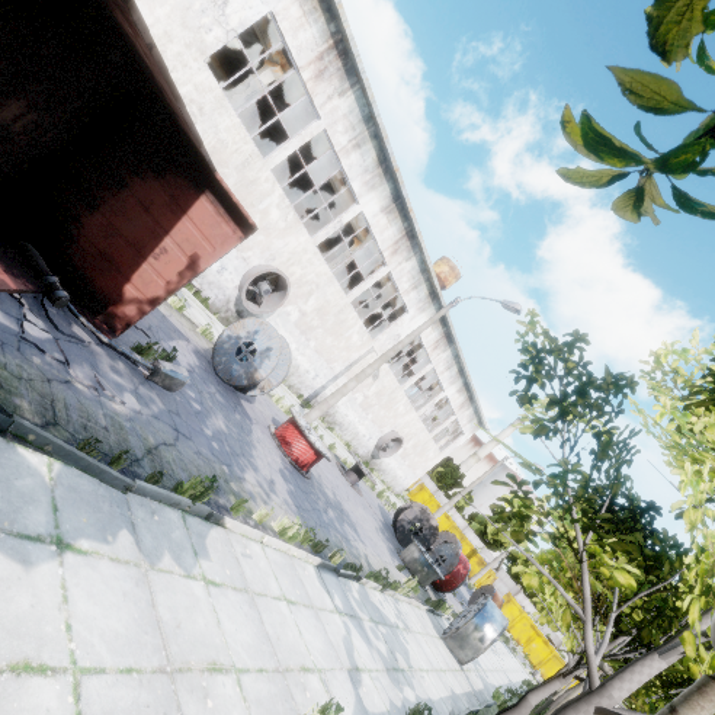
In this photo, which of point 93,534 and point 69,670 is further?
point 93,534

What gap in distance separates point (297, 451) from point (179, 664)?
31.6 ft

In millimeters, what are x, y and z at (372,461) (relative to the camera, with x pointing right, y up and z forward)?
(1082, -7724, 34885)

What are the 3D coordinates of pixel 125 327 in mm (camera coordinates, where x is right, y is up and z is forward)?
(-3965, 511, 7810)

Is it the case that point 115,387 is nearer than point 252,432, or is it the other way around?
point 115,387

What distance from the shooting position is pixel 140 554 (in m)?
4.65

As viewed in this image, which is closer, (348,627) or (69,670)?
(69,670)

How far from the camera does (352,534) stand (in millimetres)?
14336

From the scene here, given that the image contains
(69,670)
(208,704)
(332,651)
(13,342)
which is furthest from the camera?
(332,651)

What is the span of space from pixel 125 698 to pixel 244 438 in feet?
25.3

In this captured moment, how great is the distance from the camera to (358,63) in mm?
15985

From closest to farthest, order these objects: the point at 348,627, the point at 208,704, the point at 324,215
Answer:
the point at 208,704, the point at 348,627, the point at 324,215

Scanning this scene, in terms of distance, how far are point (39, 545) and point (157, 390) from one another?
4.72 m

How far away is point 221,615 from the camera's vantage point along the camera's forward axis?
17.1ft

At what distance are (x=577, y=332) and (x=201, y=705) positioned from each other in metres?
5.25

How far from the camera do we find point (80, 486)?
4.55m

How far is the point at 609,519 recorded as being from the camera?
6.79m

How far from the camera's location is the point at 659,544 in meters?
5.90

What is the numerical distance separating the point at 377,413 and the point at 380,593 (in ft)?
62.6

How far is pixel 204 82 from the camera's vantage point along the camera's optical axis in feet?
46.7

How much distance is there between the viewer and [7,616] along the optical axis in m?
3.02

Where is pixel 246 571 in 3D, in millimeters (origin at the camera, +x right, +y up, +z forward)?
(-1543, -2953, 6439)

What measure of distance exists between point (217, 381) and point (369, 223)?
11797 mm
